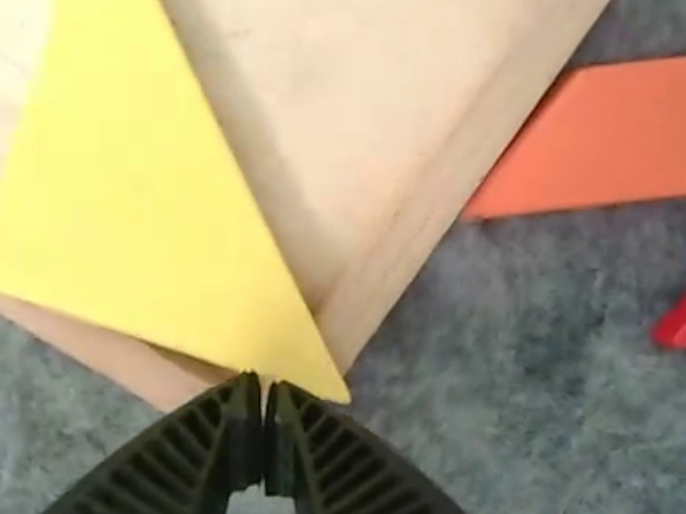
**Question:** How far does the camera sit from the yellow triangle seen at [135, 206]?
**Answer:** approx. 124 millimeters

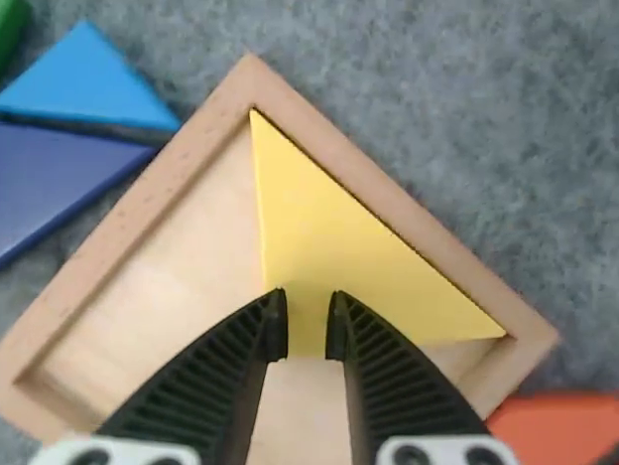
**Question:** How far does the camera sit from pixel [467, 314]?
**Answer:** approx. 127 millimeters

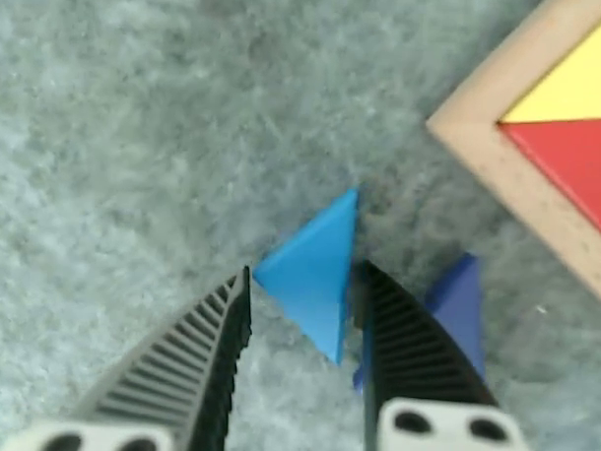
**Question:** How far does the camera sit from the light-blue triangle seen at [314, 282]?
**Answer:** approx. 114 millimeters

